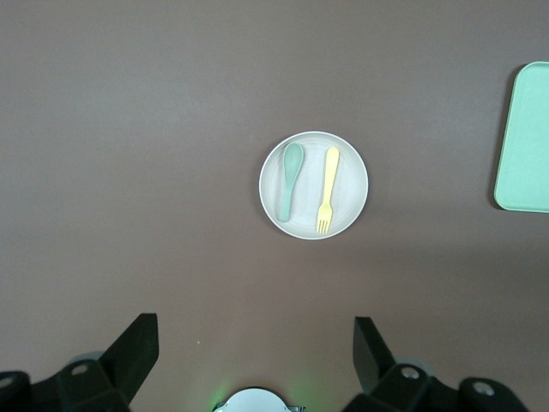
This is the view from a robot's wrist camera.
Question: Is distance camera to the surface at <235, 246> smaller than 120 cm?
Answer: Yes

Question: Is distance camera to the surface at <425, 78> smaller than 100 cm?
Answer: Yes

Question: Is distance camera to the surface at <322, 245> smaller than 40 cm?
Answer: No

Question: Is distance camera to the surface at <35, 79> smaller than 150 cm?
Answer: Yes

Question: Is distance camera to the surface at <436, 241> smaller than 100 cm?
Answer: Yes

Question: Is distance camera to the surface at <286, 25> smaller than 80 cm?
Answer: Yes

